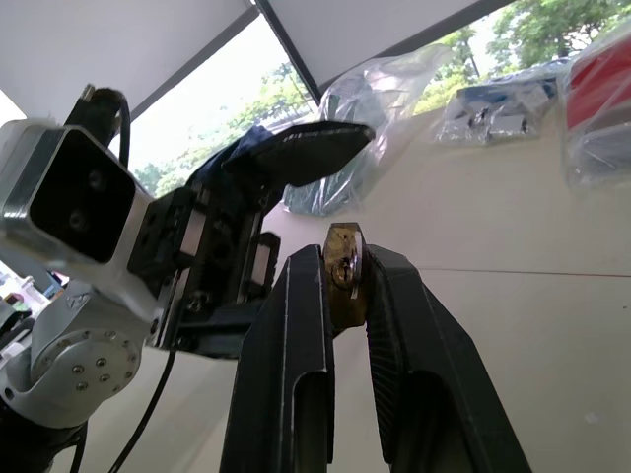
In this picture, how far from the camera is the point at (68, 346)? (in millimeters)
about 199 mm

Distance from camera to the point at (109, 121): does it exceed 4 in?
yep

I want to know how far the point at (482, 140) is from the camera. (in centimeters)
about 43.6 cm

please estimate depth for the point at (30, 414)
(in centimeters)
about 20.2 cm

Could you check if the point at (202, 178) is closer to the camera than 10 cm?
nope

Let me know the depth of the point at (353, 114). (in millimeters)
about 563 mm

